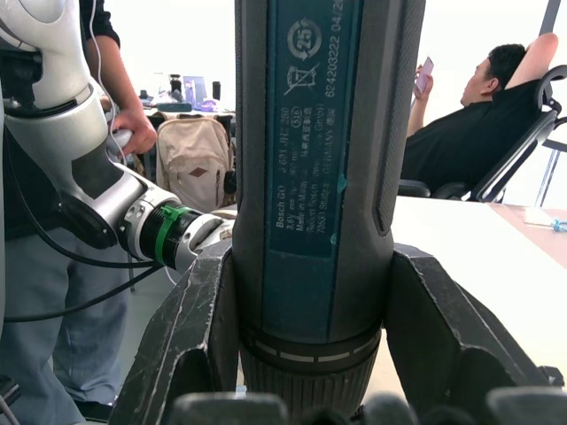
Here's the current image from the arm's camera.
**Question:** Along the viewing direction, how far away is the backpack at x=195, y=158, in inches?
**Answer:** About 48.4 in from the camera.

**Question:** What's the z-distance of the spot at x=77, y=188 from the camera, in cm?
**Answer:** Approximately 28.6 cm.

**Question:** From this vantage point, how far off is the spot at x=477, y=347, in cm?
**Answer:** 5.6 cm from the camera.

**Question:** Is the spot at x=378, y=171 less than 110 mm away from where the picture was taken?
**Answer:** yes

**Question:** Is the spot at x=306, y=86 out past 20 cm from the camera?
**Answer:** no

